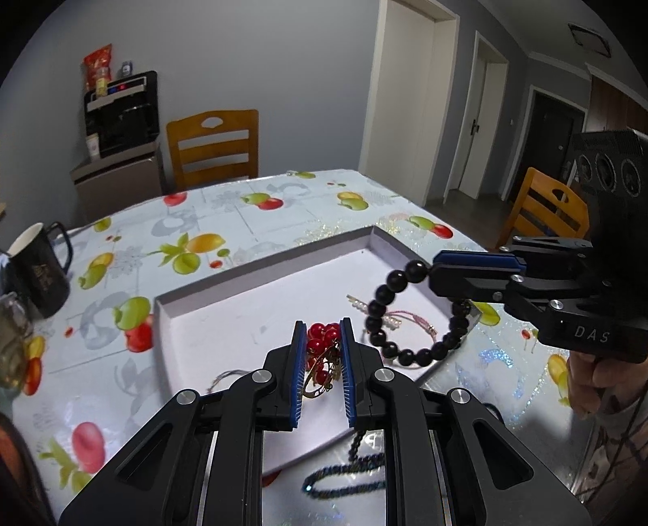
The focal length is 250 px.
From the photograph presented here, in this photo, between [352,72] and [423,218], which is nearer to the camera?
[423,218]

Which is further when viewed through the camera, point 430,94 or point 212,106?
point 430,94

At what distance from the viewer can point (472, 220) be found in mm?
2251

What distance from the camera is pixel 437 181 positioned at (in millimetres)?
2236

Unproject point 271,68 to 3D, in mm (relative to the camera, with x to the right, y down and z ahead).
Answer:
(-273, -1044, 973)

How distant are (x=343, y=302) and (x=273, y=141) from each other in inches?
50.46

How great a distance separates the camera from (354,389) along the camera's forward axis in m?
0.074

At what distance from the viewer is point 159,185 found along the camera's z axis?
0.812 meters

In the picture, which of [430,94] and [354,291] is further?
[430,94]

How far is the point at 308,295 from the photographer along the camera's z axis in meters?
0.279

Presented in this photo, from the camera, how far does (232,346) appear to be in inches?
8.61

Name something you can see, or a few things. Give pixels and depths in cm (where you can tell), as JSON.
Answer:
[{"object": "pink cord bracelet", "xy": [409, 320]}, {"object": "thin golden ring", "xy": [322, 352]}, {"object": "small pearl clip", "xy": [361, 303], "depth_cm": 27.5}, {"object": "glossy fruit-printed cloth", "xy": [227, 226], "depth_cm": 38.2}, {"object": "shallow white cardboard tray", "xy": [259, 275], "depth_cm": 27.3}]

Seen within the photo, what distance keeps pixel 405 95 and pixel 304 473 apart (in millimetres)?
2143

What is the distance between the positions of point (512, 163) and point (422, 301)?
4.102m

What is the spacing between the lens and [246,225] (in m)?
0.390

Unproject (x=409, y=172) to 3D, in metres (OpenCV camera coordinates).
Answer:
(0.801, -0.894, 2.131)

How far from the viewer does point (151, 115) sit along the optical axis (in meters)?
0.777

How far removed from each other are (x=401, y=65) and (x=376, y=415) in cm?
204.3
